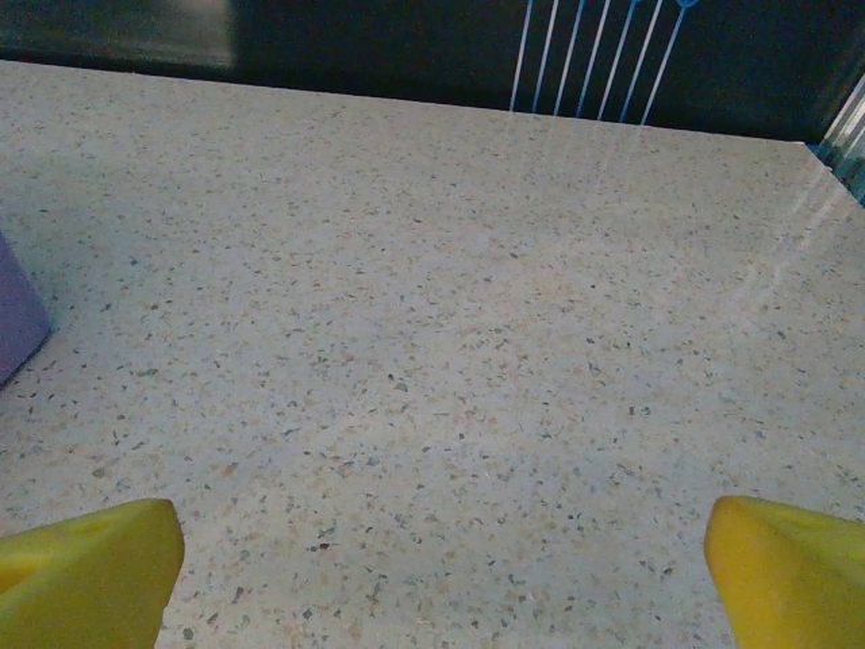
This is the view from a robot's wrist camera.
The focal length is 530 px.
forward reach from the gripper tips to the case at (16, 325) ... 11.1 centimeters.
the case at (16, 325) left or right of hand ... Left.
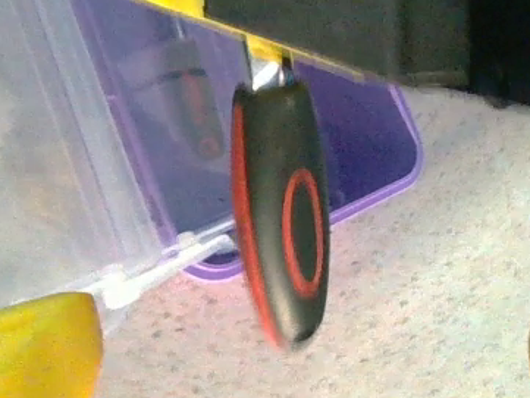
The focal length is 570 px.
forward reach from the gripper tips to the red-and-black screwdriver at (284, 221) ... 3.0 centimeters.
